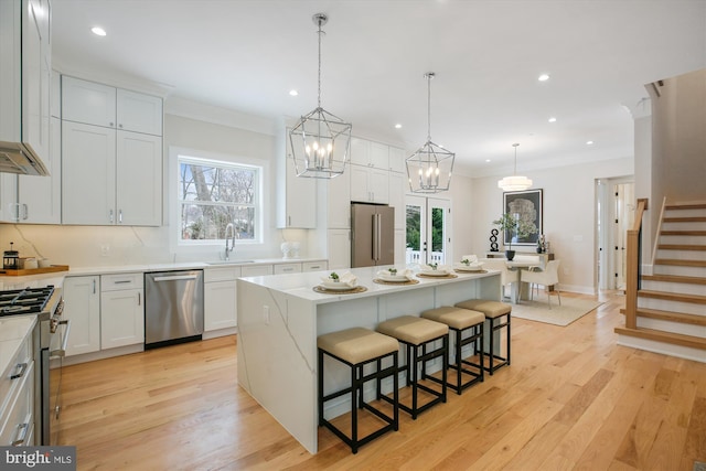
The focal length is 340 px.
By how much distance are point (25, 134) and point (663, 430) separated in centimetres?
391

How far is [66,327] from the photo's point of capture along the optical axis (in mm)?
1988

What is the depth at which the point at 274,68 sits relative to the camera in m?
3.44

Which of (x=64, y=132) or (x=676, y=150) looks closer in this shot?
(x=64, y=132)

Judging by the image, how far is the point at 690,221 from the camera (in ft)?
16.2

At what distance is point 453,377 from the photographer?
301 centimetres

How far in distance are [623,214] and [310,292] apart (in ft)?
28.5

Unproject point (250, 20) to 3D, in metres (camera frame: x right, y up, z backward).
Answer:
(-0.81, 1.71, -2.67)

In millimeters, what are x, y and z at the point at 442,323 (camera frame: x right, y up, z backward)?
(713, -700, -2660)

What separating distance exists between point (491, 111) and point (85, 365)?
564 cm

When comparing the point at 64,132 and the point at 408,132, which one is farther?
the point at 408,132

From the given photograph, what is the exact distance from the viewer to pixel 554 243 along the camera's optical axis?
7.44 m

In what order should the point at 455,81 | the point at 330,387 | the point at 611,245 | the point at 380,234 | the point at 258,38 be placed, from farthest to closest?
the point at 611,245 → the point at 380,234 → the point at 455,81 → the point at 258,38 → the point at 330,387

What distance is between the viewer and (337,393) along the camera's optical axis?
227cm

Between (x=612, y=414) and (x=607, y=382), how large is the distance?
631 mm

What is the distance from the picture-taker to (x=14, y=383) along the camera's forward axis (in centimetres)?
118

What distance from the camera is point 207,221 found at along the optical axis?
4.62m

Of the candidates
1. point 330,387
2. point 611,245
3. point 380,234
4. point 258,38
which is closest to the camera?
point 330,387

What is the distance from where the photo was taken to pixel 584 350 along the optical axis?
12.1 ft

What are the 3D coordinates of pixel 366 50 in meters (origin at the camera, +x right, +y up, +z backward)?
(0.13, 1.70, -3.07)

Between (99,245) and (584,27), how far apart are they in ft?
17.1

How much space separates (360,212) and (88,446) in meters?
4.06

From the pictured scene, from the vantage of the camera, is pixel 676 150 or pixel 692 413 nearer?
pixel 692 413
